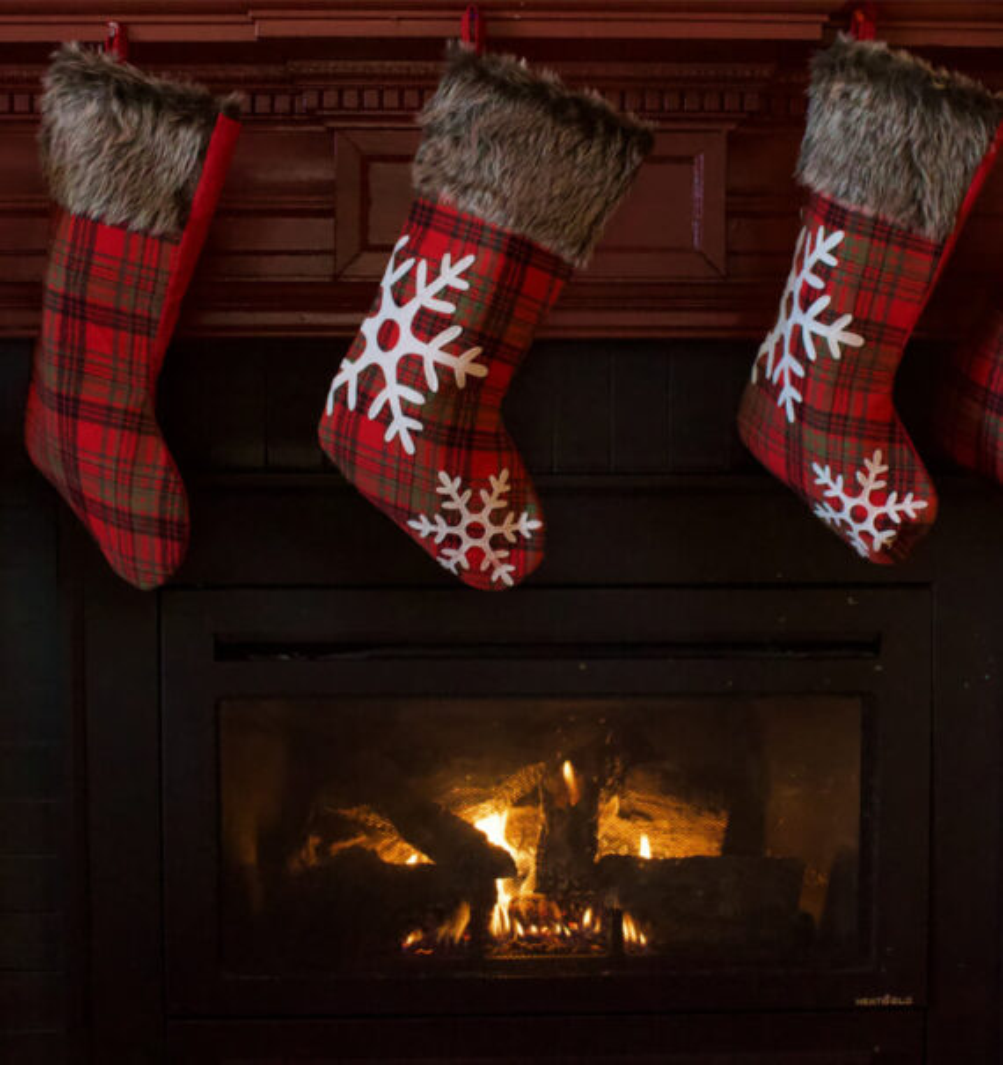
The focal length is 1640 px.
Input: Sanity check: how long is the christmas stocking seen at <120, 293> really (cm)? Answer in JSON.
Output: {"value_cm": 45.0}
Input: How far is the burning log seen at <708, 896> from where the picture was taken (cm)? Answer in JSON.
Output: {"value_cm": 170.3}
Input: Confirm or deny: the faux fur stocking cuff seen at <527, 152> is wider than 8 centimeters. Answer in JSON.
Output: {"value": true}
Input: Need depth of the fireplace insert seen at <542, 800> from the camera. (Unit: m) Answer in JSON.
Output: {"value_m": 1.704}
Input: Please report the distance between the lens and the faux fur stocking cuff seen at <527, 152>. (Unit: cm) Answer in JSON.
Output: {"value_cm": 143.1}
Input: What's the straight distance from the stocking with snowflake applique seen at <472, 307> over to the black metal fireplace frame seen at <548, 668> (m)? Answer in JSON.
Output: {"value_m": 0.408}
